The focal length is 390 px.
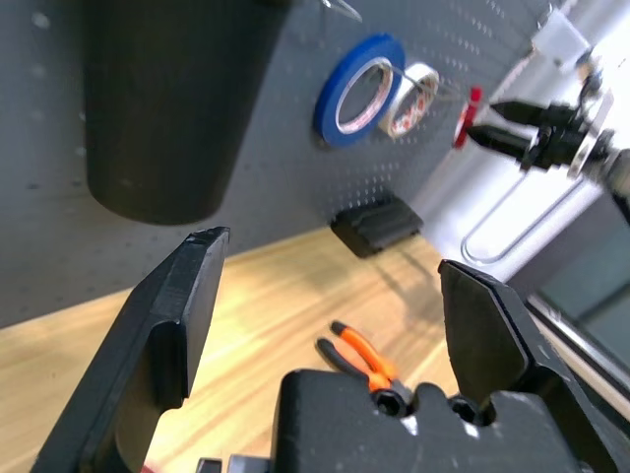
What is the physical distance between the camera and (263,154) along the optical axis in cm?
37.1

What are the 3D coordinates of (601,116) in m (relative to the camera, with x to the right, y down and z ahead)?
(0.286, -0.121, 0.373)

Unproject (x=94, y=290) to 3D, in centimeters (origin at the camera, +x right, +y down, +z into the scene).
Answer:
(-18.7, 4.3, 33.5)

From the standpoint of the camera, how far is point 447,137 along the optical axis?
72.4 centimetres

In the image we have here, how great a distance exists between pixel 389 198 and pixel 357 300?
0.878ft

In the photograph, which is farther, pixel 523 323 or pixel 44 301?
pixel 44 301

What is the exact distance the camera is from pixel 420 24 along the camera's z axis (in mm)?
405

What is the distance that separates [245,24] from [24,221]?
0.680 ft

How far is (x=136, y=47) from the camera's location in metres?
0.122

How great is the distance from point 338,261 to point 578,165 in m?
0.310

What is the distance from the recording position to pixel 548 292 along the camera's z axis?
1.807 metres

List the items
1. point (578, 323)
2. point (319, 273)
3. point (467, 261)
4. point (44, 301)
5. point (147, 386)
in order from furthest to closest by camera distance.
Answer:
point (578, 323) > point (467, 261) > point (319, 273) > point (44, 301) > point (147, 386)

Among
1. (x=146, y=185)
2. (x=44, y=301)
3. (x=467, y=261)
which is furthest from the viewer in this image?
(x=467, y=261)

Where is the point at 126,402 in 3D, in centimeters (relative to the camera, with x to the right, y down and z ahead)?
(-3.1, 2.8, 6.6)

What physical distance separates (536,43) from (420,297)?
1.506ft

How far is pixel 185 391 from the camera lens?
86 millimetres

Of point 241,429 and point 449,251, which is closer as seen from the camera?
point 241,429

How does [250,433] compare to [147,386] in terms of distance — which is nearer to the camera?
[147,386]

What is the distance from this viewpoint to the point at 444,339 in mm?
534

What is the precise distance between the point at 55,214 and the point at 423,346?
0.431 m

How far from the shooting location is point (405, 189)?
2.505 ft

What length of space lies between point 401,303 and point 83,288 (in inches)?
15.63

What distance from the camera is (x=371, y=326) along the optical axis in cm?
48.9
